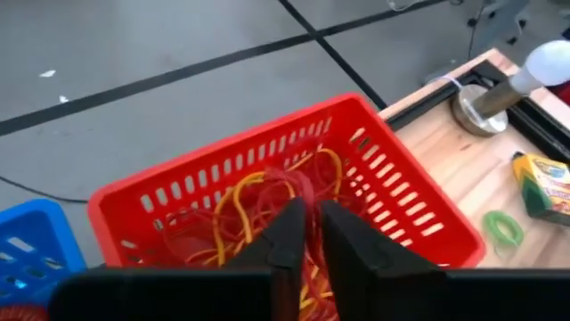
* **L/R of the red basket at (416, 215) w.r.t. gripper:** right
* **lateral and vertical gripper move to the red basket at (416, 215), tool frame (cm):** 6.5 to the right, then 3.0 down
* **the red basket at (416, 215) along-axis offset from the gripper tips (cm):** 5.1
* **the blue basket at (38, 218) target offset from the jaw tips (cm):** 10.5 to the left, then 0.2 down, then 0.2 back
